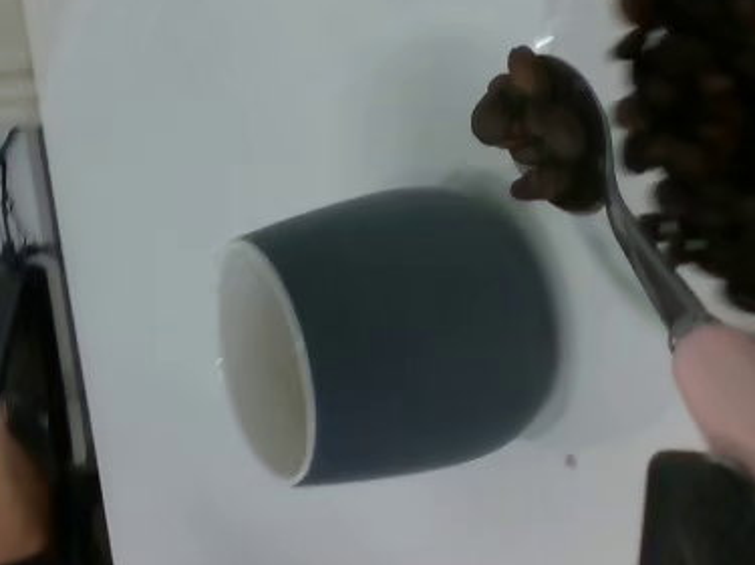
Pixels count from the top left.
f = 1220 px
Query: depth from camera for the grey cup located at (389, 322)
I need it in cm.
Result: 35.4
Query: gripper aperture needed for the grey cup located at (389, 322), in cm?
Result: 10.8
